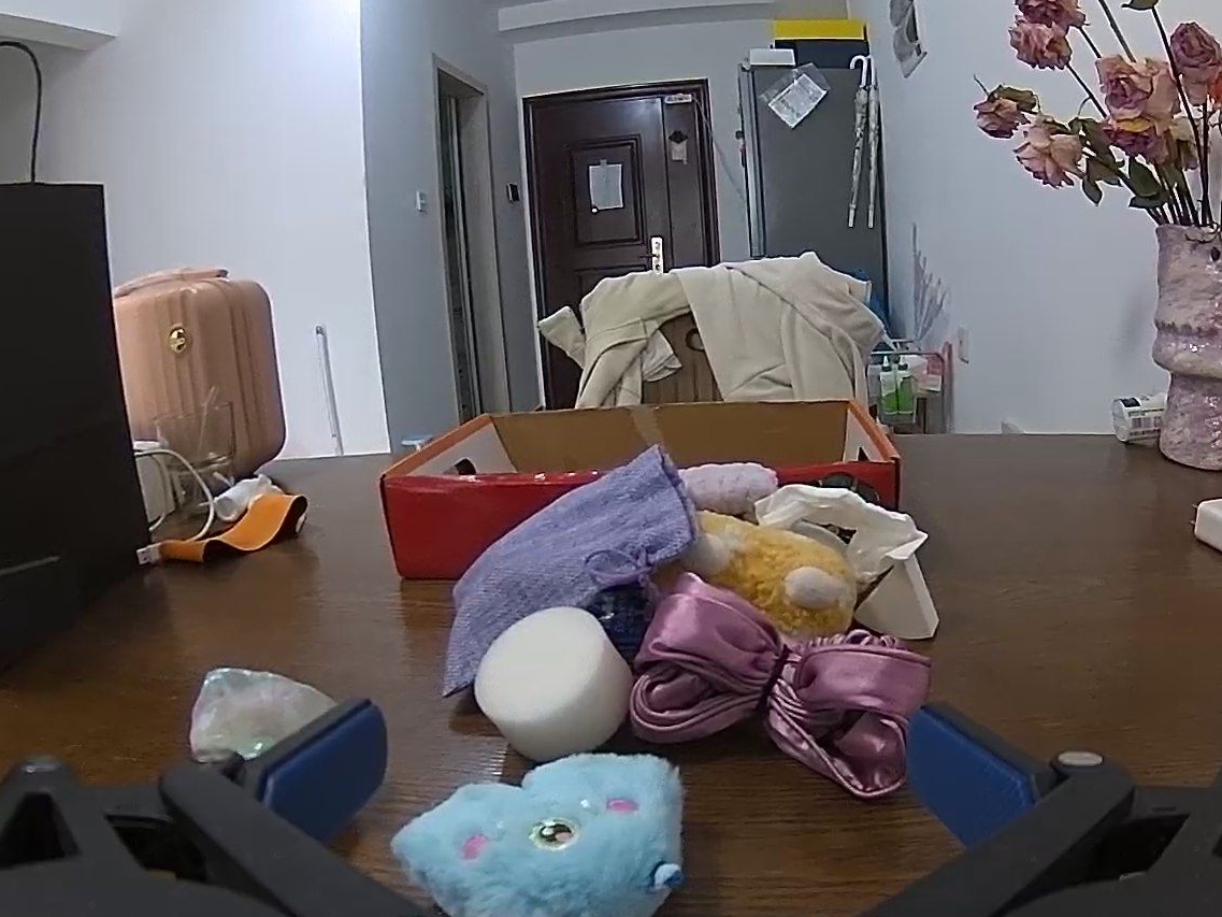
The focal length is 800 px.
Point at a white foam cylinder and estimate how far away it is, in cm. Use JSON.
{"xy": [554, 693], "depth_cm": 29.2}
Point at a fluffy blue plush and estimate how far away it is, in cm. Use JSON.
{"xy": [550, 839], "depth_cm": 20.9}
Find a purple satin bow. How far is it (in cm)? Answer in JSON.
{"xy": [777, 690], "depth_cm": 29.9}
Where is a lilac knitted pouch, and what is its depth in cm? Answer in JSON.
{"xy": [562, 566], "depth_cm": 34.2}
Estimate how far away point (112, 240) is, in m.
2.814
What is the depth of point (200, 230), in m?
2.762
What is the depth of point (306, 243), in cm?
274.4
